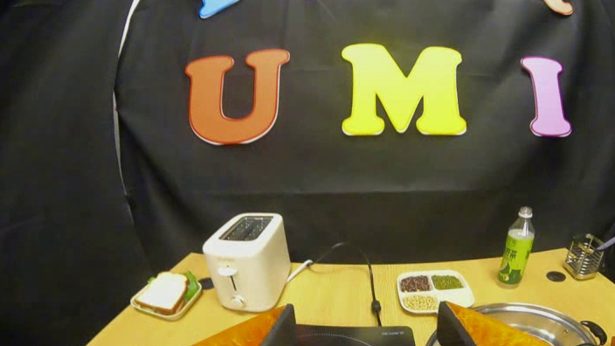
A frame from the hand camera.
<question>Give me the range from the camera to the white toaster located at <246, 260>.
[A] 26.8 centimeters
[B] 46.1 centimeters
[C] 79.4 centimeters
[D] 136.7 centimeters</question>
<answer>[B] 46.1 centimeters</answer>
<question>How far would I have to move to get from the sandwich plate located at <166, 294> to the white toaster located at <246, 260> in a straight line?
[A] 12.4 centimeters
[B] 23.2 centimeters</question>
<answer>[B] 23.2 centimeters</answer>
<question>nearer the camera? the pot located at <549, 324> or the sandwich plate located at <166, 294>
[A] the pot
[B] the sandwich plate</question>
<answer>[A] the pot</answer>
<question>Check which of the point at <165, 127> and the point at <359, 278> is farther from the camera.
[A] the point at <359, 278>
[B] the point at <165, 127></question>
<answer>[B] the point at <165, 127></answer>
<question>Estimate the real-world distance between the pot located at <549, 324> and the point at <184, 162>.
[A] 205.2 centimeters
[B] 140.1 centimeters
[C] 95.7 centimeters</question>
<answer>[C] 95.7 centimeters</answer>
